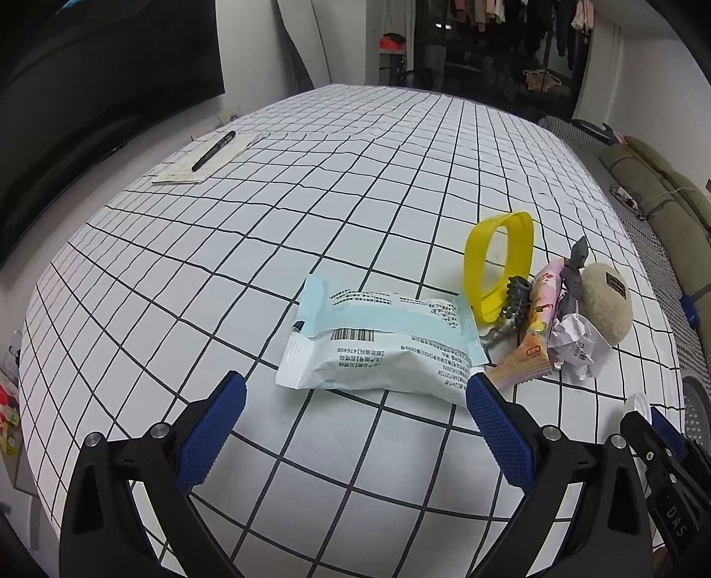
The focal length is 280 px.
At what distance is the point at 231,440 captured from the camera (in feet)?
0.405

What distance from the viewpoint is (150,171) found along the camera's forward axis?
0.375m

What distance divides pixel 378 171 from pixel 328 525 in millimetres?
334

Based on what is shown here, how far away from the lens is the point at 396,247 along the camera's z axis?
0.722 feet

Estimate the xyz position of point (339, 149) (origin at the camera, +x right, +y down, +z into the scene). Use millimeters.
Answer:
(-22, -196, 352)

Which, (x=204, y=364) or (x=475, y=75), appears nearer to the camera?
(x=204, y=364)

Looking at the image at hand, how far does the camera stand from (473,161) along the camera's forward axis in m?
0.350

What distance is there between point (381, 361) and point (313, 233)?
0.477 ft

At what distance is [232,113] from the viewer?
128.5 cm

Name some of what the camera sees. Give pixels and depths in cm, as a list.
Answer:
- white packet [379, 351]: 11.9 cm

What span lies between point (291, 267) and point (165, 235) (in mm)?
163

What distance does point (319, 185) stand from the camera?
28.5cm

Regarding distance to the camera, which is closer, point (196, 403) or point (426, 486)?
point (196, 403)

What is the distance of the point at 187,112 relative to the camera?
100.9 centimetres

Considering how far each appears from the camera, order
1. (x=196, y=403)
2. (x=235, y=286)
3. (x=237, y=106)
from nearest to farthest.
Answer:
1. (x=196, y=403)
2. (x=235, y=286)
3. (x=237, y=106)

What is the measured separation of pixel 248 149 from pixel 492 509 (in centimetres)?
50.2

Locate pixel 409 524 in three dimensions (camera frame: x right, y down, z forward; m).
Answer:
(0.027, 0.115, 0.097)

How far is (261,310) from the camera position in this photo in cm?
17.9
